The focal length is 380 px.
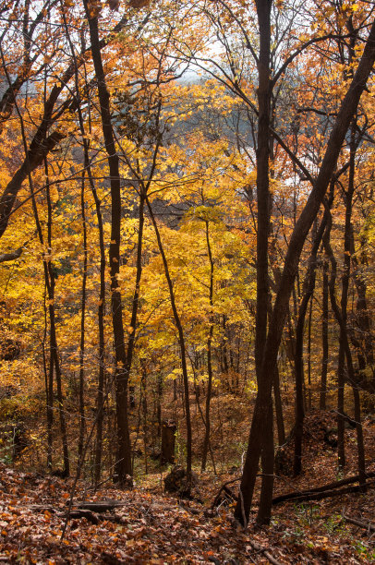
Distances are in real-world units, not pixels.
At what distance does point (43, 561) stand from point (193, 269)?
9.79 metres

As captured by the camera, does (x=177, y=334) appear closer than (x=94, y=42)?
No

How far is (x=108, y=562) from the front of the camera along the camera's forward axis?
3086mm

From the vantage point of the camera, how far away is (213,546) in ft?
13.5

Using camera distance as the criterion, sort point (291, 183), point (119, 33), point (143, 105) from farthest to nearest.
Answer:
1. point (291, 183)
2. point (143, 105)
3. point (119, 33)

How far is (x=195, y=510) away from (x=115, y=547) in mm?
2496

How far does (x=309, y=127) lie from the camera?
38.2 ft

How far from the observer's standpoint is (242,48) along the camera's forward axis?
839cm

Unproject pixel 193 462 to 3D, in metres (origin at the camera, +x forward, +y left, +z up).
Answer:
(13.83, -0.22, -6.62)

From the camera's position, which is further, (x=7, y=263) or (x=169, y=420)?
(x=169, y=420)

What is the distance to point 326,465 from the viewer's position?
9945 millimetres

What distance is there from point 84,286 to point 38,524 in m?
6.17

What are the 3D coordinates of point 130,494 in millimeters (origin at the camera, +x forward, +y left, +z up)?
(6008, 905, -3377)

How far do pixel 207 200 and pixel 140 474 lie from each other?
9.44 metres

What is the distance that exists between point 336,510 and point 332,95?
8764mm

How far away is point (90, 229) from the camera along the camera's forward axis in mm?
10586

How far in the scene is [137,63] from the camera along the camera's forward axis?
8641mm

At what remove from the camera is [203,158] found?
11367 mm

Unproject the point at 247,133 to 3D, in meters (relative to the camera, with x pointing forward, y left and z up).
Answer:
(12.70, -2.04, 5.02)

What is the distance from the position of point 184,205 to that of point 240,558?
51.9ft

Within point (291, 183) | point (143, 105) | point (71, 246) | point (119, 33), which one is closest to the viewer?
point (119, 33)

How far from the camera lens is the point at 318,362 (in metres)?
16.4

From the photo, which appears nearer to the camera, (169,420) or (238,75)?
(238,75)
